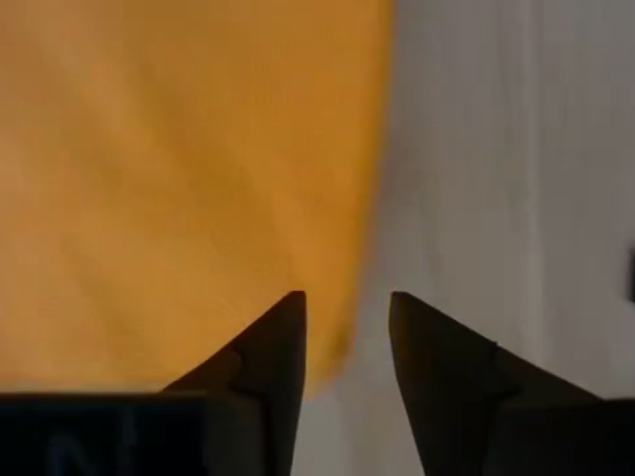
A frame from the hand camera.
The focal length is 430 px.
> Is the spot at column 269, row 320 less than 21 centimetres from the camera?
yes
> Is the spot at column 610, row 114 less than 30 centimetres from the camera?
yes
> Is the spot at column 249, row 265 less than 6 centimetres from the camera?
no
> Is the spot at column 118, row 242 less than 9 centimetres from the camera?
no
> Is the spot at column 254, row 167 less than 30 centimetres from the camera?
yes
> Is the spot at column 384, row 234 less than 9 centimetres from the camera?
no
